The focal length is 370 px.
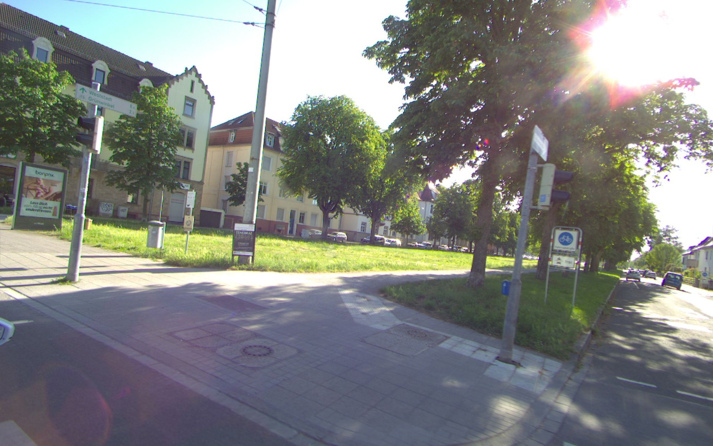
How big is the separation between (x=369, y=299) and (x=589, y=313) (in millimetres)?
6685

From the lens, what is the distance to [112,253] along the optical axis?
1041 centimetres

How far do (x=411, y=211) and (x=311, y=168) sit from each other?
651 inches

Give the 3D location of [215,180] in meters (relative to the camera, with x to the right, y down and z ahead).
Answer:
(-21.02, -7.45, 53.87)

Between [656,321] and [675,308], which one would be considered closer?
[656,321]

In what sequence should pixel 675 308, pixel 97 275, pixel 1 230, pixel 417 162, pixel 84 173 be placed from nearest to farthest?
pixel 97 275, pixel 417 162, pixel 1 230, pixel 675 308, pixel 84 173

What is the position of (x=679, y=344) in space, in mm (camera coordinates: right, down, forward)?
(7577, 2519, 8629)

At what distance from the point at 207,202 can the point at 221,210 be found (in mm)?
3771

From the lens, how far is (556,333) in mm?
6871

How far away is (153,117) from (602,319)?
1115 inches

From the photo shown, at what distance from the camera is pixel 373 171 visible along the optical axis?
38187 mm

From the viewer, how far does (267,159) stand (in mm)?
51755

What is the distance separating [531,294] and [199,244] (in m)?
13.7

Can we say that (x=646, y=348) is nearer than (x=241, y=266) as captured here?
Yes

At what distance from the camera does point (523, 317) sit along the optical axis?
7.29 metres

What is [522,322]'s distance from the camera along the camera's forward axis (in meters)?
7.12

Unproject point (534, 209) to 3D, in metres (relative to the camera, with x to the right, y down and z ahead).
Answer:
(2.53, -0.33, 5.25)

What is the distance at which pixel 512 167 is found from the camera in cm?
1279

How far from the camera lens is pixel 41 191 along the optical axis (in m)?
13.1

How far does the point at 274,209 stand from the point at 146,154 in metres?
25.6

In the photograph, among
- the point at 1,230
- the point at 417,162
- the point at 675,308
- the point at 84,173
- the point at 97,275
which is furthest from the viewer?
the point at 84,173

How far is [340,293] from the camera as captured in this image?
28.3 feet

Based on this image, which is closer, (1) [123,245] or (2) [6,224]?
(1) [123,245]
